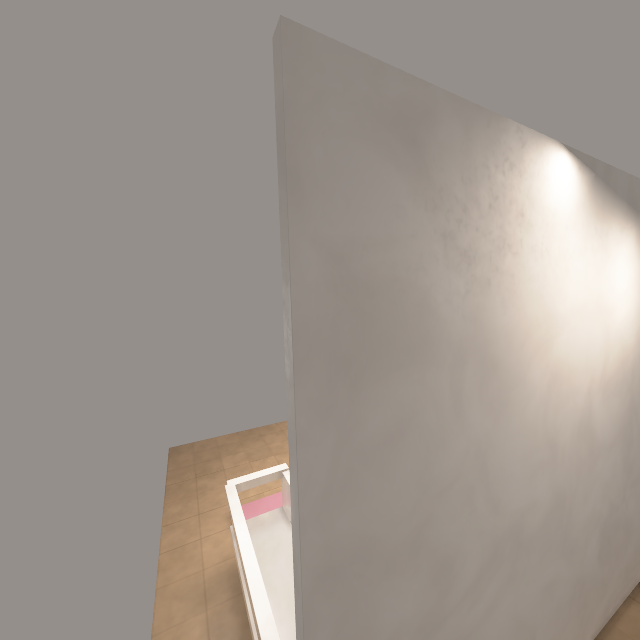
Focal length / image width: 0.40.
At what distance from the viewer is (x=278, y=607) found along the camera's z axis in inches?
59.96

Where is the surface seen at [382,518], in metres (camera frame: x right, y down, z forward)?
(0.181, 0.576, 0.798)

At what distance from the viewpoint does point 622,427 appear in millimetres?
1575

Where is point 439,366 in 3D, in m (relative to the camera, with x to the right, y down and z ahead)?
(0.380, 0.148, 0.876)

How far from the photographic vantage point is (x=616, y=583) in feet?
5.393

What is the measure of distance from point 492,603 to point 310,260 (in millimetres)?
1482

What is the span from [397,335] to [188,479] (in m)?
3.303

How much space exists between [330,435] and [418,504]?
0.427 m

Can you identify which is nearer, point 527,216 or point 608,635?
point 527,216

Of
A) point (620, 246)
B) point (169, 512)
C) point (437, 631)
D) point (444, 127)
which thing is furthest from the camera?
point (169, 512)

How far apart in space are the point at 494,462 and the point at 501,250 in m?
0.787

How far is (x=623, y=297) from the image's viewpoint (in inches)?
58.98

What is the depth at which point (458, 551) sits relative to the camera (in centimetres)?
96.1

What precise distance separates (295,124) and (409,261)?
0.453 metres

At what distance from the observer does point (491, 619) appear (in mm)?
1071

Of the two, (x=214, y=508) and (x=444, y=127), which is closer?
(x=444, y=127)

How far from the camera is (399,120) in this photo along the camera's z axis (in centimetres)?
76.0

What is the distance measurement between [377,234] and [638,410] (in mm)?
2161

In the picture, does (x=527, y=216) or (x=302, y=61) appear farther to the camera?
(x=527, y=216)

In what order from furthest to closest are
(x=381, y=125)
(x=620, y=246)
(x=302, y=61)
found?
(x=620, y=246), (x=381, y=125), (x=302, y=61)

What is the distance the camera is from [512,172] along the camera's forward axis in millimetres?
1001

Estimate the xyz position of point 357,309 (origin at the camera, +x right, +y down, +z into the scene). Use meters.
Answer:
(0.099, -0.028, 0.726)

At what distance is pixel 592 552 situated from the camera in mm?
1468
